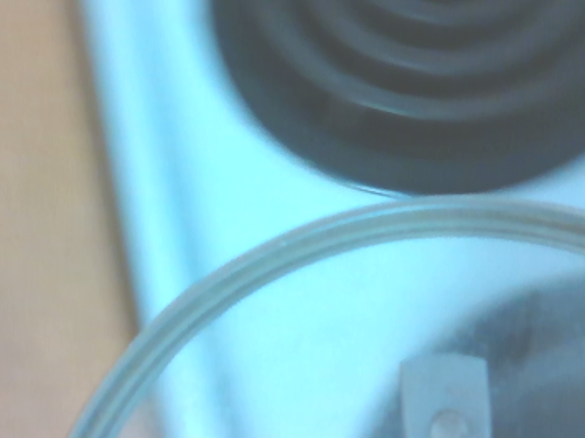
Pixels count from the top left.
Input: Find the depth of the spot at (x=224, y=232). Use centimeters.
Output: Roughly 36.6 cm.
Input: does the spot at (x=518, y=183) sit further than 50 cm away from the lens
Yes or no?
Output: no
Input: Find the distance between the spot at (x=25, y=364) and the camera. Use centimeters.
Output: 36.1 cm, roughly.
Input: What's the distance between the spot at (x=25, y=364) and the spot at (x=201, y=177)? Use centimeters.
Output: Around 9.4 cm, point to point.
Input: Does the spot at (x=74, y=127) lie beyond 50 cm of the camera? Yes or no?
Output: no
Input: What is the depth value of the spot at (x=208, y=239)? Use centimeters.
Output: I'd estimate 36.6 cm.
